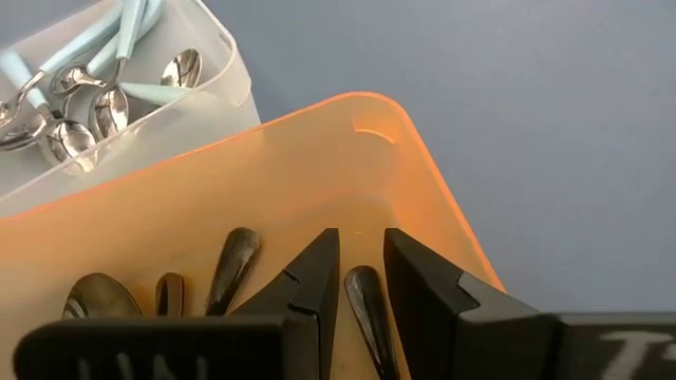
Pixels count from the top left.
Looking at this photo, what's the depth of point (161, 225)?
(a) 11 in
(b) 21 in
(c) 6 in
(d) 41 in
(c) 6 in
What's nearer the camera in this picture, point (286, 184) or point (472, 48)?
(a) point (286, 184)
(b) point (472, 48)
(a) point (286, 184)
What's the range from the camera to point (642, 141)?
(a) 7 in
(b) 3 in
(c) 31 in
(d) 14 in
(a) 7 in
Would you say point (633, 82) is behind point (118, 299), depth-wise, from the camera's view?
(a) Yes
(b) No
(a) Yes
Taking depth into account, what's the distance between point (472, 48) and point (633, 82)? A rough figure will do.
3 in
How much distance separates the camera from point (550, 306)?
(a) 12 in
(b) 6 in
(b) 6 in
